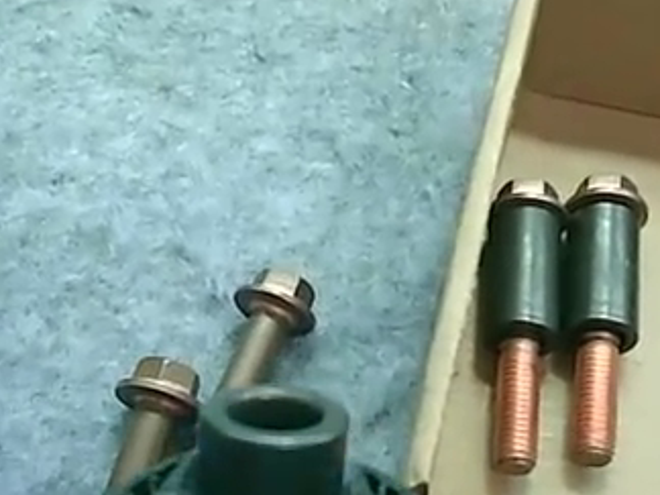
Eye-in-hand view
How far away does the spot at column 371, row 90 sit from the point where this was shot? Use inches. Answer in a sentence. From the lens, the spot at column 371, row 90 is about 10.9 in away.
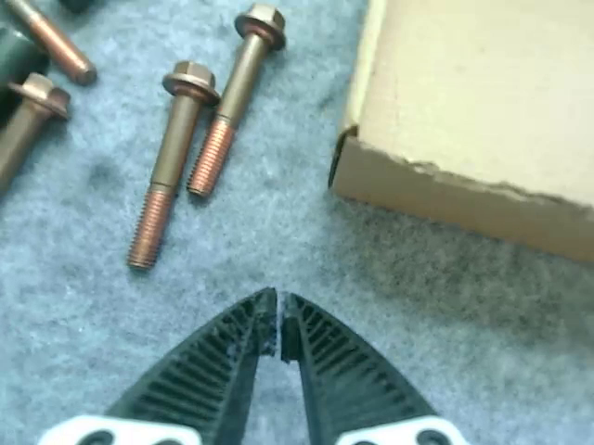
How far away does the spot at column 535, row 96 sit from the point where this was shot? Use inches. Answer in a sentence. From the lens, the spot at column 535, row 96 is about 6.5 in away.
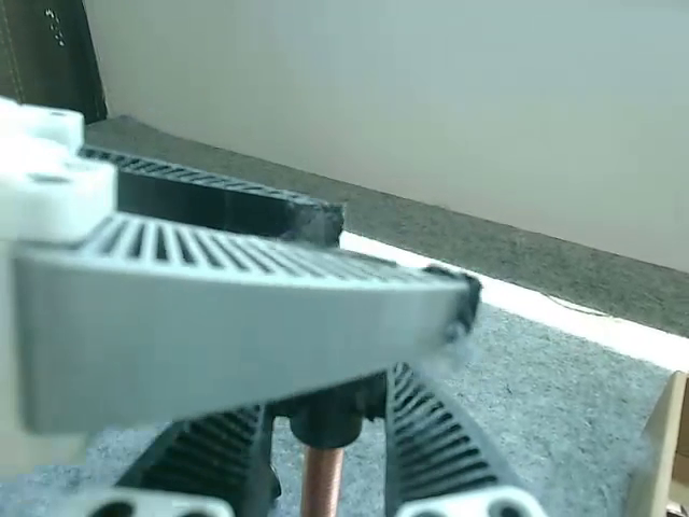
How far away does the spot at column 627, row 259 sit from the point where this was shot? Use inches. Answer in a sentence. From the lens, the spot at column 627, row 259 is about 17.1 in away.
